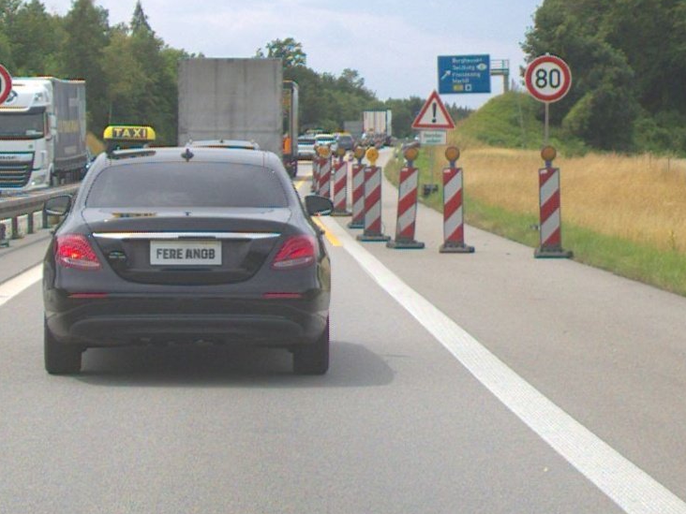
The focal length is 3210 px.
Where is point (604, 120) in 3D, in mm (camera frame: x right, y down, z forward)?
(4211, -2193, 51745)

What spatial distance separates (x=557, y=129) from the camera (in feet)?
169

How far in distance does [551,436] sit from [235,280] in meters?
3.20

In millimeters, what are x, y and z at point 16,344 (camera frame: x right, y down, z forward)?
(-2359, 625, 23145)

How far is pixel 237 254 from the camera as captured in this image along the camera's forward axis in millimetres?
19038

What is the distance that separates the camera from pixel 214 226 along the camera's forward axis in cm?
1914

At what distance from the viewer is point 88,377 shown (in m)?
19.9

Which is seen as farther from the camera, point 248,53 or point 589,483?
point 248,53

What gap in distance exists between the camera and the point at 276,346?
1917 centimetres

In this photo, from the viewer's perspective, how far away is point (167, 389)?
19209mm

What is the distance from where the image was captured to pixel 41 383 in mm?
19335

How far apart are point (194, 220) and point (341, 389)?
1.34m

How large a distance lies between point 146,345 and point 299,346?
91cm

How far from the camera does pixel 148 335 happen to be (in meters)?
18.9

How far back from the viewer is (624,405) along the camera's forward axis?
18.1m

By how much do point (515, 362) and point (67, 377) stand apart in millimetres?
3204

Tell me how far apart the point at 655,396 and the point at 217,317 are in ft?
8.51

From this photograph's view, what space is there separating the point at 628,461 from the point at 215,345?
536cm

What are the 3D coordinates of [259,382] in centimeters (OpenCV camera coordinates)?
(-51, 76, 1951)
